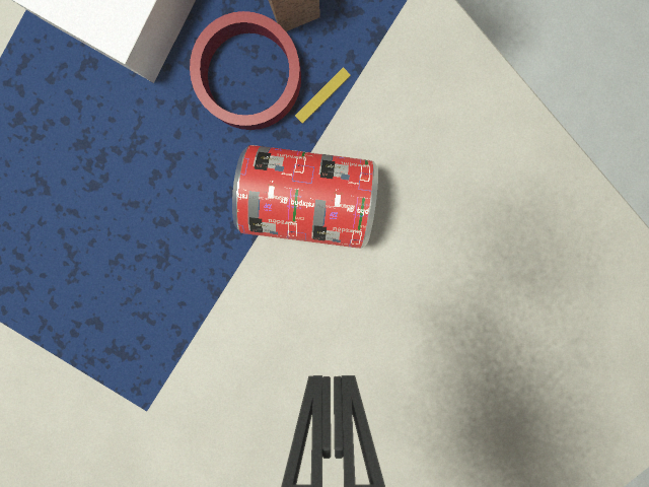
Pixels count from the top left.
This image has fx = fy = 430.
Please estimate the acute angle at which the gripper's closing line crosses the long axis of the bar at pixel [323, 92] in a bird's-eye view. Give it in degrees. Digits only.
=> 43
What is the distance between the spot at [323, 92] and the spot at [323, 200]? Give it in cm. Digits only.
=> 12
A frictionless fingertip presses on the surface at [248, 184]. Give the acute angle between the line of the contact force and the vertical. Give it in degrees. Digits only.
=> 7
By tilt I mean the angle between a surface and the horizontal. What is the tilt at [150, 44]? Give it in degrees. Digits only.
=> 90
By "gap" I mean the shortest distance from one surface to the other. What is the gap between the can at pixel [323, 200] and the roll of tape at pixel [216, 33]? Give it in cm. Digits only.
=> 2
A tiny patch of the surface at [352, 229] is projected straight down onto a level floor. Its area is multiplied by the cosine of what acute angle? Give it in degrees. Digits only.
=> 34
